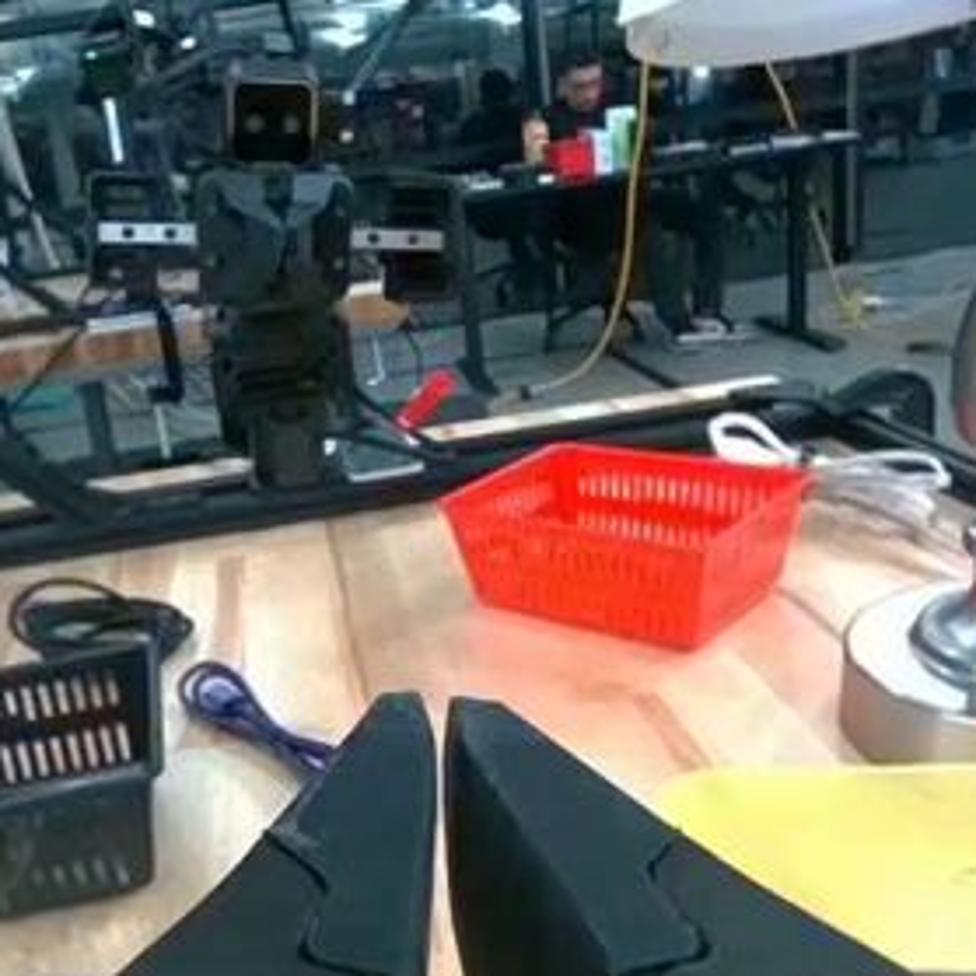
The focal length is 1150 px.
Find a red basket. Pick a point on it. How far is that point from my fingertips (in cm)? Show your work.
Where the fingertips would meet: at (460, 759), depth ≈ 10.9 cm
Red basket: at (620, 543), depth ≈ 51.8 cm
Ahead = object depth − fingertip depth = 51.8 − 10.9 = 40.9 cm
Right of the fingertips ≈ 11.3 cm
Down from the fingertips ≈ -2.8 cm
Total distance = √(ahead² + right² + down²) = √(40.9² + 11.3² + (-2.8)²) = 42.5 cm
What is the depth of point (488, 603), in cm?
59.3
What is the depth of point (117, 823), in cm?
38.8
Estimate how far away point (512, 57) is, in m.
4.215
